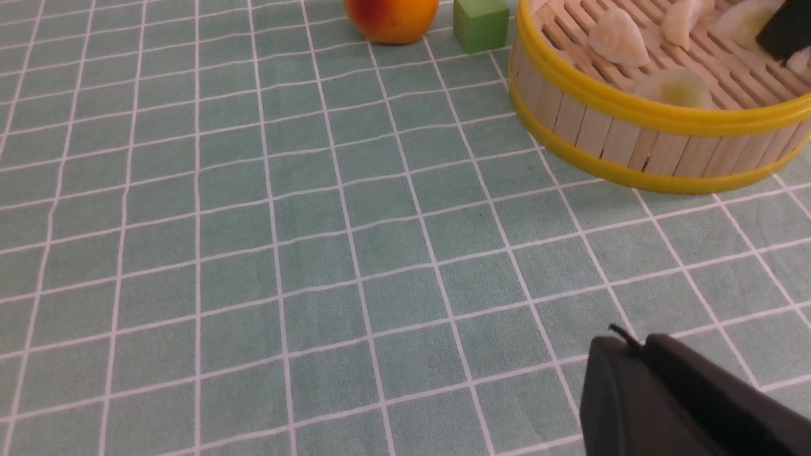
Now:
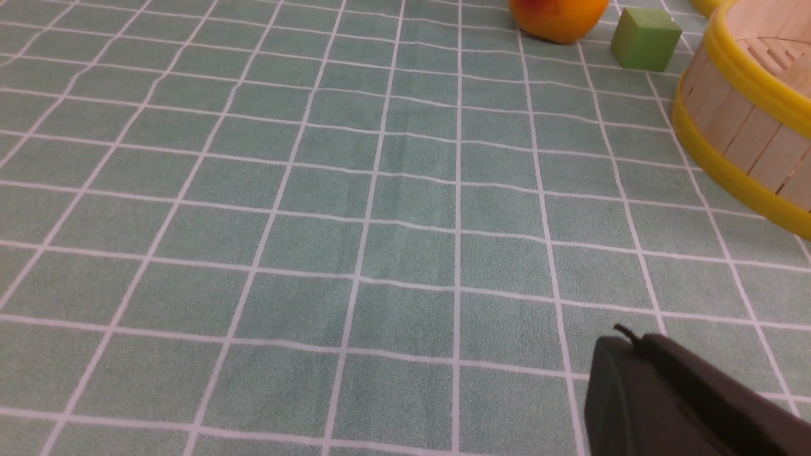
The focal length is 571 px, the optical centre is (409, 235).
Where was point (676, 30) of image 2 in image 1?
[504, 9]
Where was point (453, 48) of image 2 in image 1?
[313, 80]
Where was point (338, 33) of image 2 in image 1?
[201, 97]
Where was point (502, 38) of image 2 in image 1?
[354, 54]
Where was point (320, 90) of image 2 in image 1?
[202, 171]
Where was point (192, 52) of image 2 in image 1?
[72, 167]
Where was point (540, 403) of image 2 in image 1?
[453, 416]
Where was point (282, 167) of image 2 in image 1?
[192, 267]
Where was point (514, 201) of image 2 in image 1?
[399, 233]
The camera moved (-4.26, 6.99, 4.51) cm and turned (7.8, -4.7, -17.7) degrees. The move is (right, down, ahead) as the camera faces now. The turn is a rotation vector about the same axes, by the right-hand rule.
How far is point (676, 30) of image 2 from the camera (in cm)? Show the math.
Match in image 1: (504, 9)
Lens distortion: small
With the camera's turn undone = (504, 9) rotated by (-7.8, 4.7, 17.7) degrees = (599, 135)
Disparity in y = 135 - 30 = 105 px
Pixels from centre = 135 - 235 = -100 px
Depth = (focal length · move down - pixels from centre · move ahead) / disparity = (571 · 6.99 - (-100) · 4.51) / 105 = (3991.29 - (-451)) / 105 = 4442.29 / 105 = 42.3 cm
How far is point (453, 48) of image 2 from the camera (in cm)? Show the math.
Match in image 1: (313, 80)
Lens distortion: small
With the camera's turn undone = (313, 80) rotated by (-7.8, 4.7, 17.7) degrees = (400, 147)
Disparity in y = 147 - 48 = 99 px
Pixels from centre = 147 - 235 = -88 px
Depth = (focal length · move down - pixels from centre · move ahead) / disparity = (571 · 6.99 - (-88) · 4.51) / 99 = (3991.29 - (-396.88)) / 99 = 4388.17 / 99 = 44.3 cm
